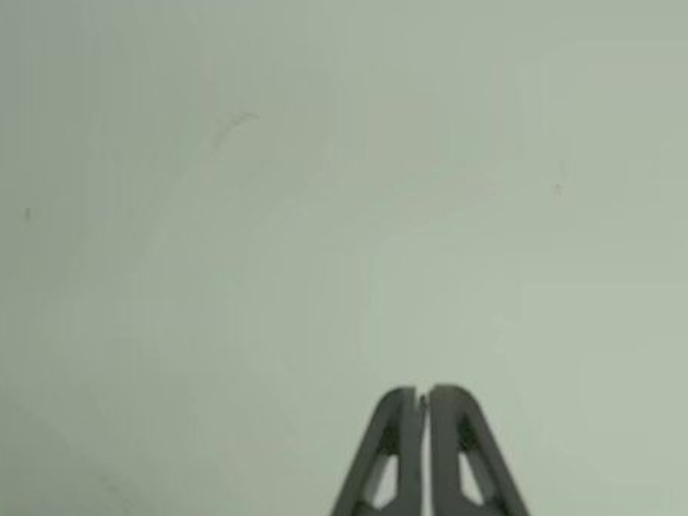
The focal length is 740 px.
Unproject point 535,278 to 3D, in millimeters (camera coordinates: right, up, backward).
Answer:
(159, -17, -613)

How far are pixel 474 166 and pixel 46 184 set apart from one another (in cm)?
33.7

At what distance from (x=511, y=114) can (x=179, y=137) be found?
0.250 m

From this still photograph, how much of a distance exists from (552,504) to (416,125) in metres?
0.401

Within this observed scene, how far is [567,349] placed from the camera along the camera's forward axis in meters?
0.638

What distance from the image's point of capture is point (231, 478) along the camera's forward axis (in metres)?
0.727

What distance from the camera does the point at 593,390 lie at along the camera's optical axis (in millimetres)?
652

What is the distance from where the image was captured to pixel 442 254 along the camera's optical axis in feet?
2.003

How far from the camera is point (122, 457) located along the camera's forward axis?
28.56 inches

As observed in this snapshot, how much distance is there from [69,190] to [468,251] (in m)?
0.322

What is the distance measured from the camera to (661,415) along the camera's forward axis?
655 millimetres

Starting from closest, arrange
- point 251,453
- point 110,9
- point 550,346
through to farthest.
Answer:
point 110,9 < point 550,346 < point 251,453

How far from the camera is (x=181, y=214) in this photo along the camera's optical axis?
2.022 ft

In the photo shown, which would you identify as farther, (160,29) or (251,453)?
(251,453)

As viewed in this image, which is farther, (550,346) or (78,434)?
(78,434)

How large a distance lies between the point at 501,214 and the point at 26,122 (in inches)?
14.61

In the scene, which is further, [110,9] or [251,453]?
[251,453]

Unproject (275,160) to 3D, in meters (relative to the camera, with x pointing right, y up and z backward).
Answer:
(-0.052, 0.073, -0.591)

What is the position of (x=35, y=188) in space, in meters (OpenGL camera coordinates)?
(-0.243, 0.053, -0.617)

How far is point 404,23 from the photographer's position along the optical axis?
21.41 inches

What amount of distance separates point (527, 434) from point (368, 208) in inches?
10.52

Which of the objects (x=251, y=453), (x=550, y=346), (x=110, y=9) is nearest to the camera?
(x=110, y=9)

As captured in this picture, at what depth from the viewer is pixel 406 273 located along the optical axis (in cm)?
62.1
